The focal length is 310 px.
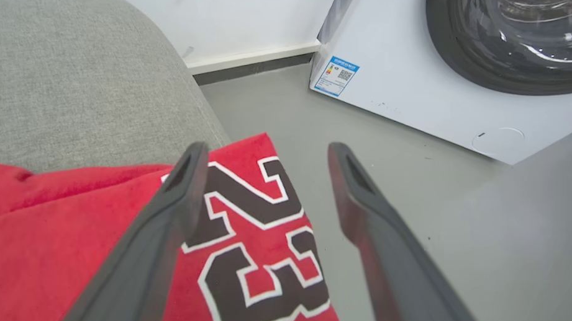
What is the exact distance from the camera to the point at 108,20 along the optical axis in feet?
0.83

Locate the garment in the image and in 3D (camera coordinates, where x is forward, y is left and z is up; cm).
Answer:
[23, 261], at (12.1, 10.9, -4.3)

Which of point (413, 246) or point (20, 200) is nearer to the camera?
point (413, 246)

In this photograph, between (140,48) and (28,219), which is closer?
(28,219)

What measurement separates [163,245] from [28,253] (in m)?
0.09

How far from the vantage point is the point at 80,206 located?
5.51 inches

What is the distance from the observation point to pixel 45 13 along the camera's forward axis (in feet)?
0.74

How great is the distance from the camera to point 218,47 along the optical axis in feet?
2.06

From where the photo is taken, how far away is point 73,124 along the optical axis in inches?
7.19

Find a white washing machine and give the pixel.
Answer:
(458,37)

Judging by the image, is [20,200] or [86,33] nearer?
[20,200]

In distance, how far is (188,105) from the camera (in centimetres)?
24.3

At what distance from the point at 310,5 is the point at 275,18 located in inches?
3.53

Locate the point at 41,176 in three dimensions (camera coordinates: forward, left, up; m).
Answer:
(0.147, 0.125, -0.009)

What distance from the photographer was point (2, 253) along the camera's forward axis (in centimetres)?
11.7

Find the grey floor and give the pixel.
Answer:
(489, 223)

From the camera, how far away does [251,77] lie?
2.580 ft

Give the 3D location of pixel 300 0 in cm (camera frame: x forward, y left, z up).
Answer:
(63.6, -3.2, 34.8)

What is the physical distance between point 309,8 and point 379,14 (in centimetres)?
15.9

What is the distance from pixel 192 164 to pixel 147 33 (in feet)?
0.78
